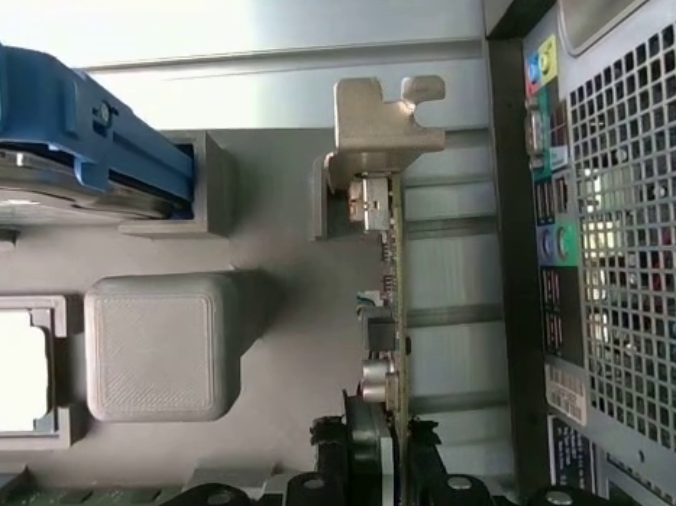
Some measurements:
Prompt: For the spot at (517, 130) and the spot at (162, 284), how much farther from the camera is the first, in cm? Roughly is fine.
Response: Compared with the spot at (162, 284), the spot at (517, 130) is farther from the lens by 13 cm.

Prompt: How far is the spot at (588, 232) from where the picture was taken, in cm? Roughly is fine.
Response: The depth of the spot at (588, 232) is 19 cm.

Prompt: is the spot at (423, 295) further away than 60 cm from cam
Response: no

